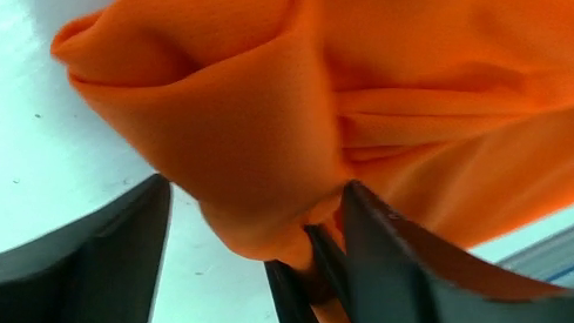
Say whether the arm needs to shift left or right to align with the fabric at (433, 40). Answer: Right.
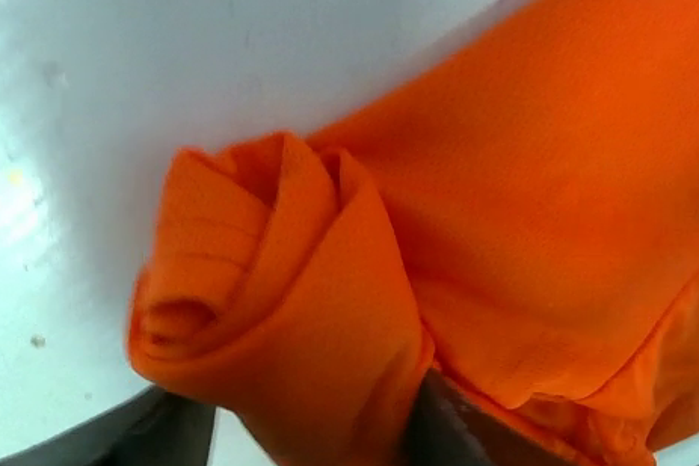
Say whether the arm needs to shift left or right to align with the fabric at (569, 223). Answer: Right.
